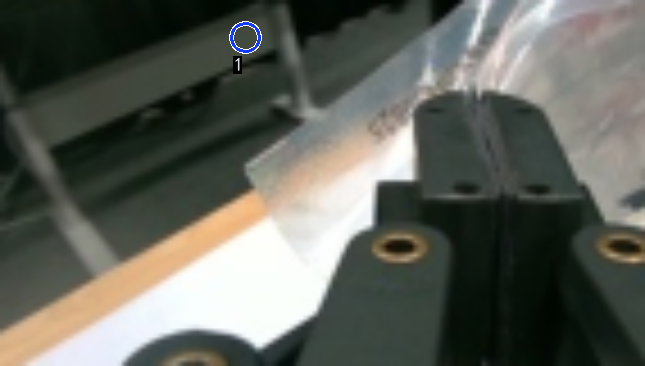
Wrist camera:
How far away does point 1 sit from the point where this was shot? 1.96 m or so.
